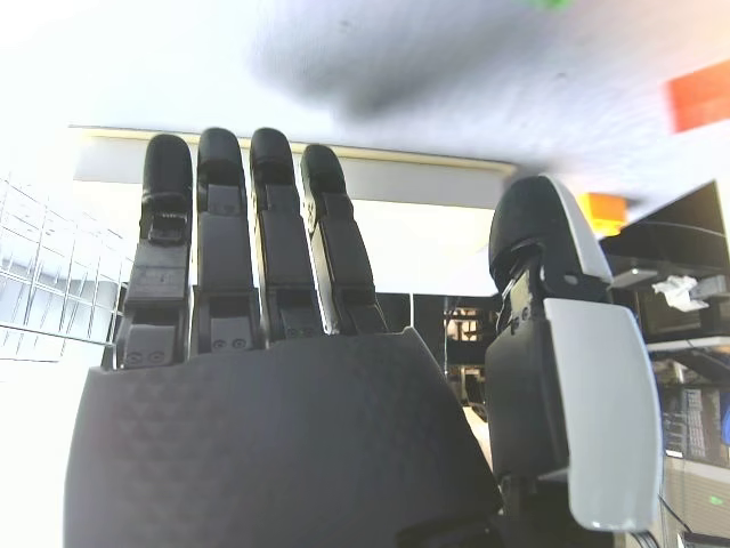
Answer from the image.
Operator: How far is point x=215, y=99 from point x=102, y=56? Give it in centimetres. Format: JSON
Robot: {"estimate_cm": 5}
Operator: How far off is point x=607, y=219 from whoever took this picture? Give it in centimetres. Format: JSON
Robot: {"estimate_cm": 23}
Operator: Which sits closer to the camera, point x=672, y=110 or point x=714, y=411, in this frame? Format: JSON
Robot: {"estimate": "point x=672, y=110"}
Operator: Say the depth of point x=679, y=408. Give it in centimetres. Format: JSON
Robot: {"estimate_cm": 166}
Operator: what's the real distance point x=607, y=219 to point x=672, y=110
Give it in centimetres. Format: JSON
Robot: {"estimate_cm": 8}
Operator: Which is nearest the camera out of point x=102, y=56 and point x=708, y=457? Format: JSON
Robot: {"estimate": "point x=102, y=56"}
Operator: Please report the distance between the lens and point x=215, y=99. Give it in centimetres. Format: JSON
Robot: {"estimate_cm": 17}
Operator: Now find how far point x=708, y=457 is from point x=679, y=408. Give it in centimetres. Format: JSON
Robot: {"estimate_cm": 24}
